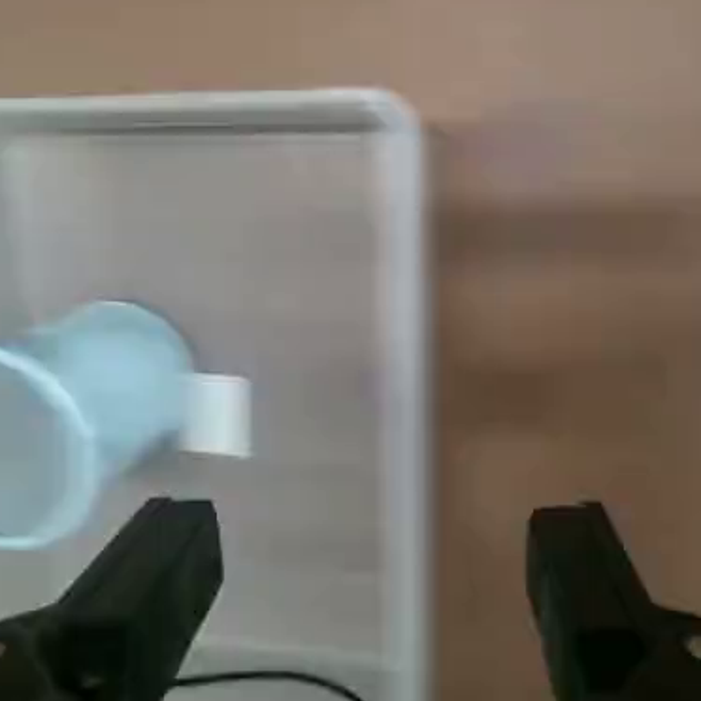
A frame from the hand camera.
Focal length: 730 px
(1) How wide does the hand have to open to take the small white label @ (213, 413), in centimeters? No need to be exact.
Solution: Approximately 4 cm.
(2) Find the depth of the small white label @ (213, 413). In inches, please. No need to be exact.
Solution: 15 in, roughly.
